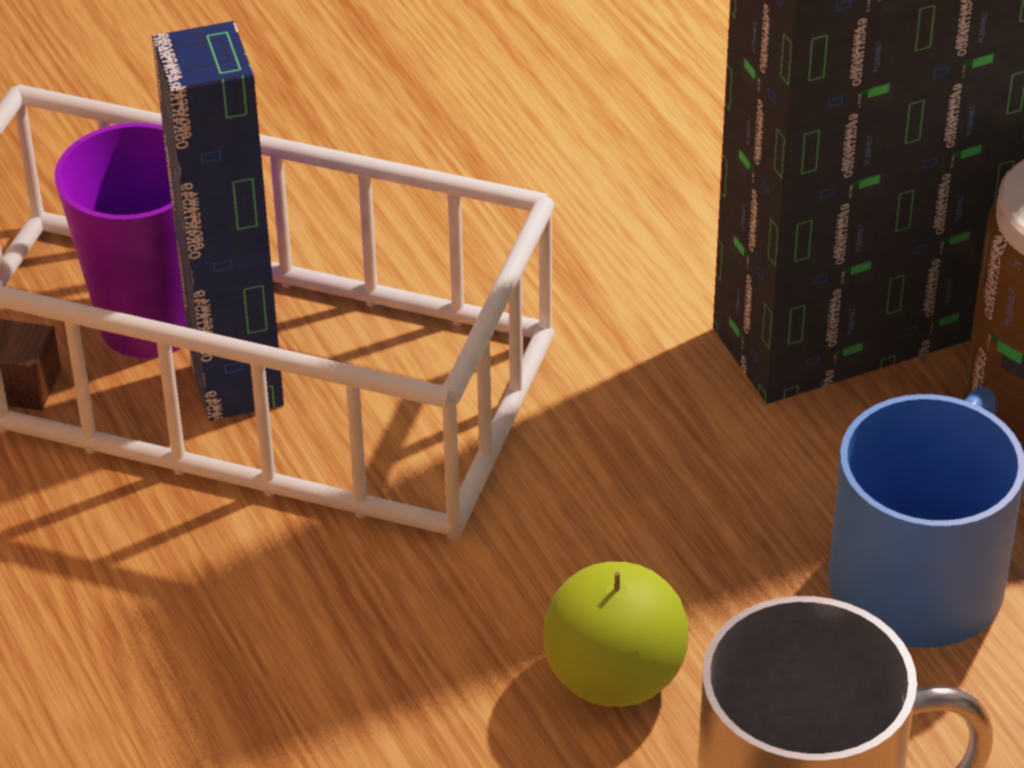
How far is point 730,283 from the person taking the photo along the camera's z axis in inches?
56.12

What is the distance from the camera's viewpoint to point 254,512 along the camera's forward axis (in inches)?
54.28

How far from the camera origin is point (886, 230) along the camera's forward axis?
1.378 meters

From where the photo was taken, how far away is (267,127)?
5.206 feet

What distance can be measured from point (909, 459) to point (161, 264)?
373 mm

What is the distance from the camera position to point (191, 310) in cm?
139.0

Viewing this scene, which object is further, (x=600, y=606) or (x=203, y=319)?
(x=203, y=319)

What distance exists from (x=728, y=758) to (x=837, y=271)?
0.312m

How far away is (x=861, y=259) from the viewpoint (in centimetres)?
138.4

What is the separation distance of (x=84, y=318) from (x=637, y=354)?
11.26 inches

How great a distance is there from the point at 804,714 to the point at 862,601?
8.8cm

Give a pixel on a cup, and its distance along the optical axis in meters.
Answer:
[124,245], 1.391 meters

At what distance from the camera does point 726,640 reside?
3.885ft

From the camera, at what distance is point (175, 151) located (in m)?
1.308

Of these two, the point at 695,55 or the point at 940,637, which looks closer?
the point at 940,637

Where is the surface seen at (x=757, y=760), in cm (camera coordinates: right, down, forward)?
(9.7, 14.9, 114.2)

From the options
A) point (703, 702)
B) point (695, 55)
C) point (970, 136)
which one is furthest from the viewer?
point (695, 55)

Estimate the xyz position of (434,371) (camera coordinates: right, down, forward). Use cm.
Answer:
(-3.9, -0.6, 144.7)
